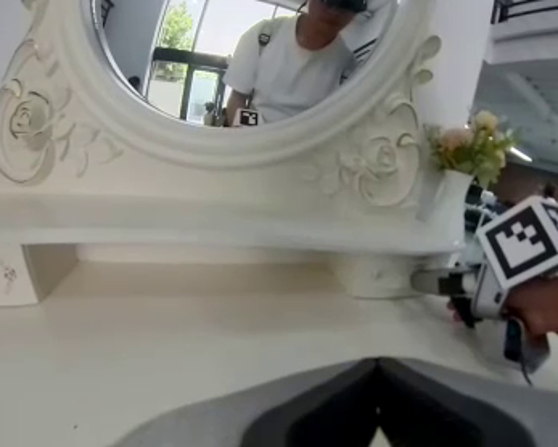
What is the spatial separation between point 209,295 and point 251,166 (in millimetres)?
179

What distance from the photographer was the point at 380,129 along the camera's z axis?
0.358 metres

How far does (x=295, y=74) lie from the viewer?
0.334 m

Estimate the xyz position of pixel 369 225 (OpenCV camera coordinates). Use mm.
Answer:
(134, 3, 349)

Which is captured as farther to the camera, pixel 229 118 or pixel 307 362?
pixel 229 118

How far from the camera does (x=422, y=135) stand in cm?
38.7

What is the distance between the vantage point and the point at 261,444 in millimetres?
50

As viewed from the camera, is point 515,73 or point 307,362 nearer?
point 307,362

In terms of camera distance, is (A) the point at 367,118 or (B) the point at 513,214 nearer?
(B) the point at 513,214

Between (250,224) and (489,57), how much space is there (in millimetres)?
3489

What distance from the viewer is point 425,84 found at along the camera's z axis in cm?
35.3

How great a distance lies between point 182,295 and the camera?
1.019ft

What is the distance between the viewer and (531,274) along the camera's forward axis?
131mm

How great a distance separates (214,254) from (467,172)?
465 millimetres

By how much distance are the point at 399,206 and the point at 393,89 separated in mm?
207

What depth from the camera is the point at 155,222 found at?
260 mm

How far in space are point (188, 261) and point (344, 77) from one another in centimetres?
35.1

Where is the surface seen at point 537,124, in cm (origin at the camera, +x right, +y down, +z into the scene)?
(442.4, -199.1, 257.6)

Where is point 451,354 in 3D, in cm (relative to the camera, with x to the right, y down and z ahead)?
(19.3, 16.0, 21.3)

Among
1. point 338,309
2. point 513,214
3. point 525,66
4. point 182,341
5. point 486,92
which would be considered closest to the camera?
point 513,214

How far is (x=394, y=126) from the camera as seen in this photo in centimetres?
36.3

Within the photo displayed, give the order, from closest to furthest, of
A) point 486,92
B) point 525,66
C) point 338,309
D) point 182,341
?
point 182,341, point 338,309, point 525,66, point 486,92

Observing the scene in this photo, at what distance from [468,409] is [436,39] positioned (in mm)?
514
